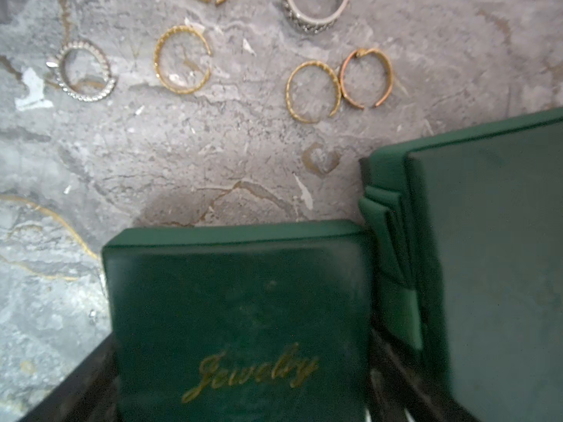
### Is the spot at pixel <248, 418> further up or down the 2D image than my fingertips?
The spot at pixel <248, 418> is further down in the 2D image.

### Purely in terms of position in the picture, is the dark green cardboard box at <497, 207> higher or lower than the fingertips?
The dark green cardboard box at <497, 207> is higher in the picture.

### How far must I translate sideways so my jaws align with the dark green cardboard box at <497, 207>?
2.5 in right to line up with the dark green cardboard box at <497, 207>.

